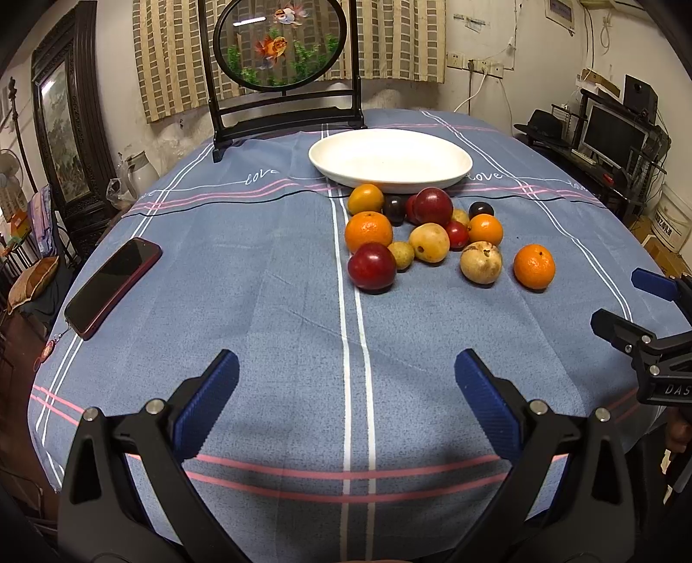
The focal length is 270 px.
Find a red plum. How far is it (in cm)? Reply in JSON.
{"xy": [372, 266], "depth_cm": 20.2}
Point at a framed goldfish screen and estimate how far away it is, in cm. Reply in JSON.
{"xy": [281, 65], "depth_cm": 44.8}
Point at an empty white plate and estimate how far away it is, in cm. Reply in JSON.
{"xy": [389, 160], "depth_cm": 41.1}
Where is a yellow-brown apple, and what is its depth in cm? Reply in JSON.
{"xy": [481, 262], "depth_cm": 20.4}
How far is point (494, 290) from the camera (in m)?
0.212
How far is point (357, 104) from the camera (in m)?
0.532
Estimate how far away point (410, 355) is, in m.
0.175
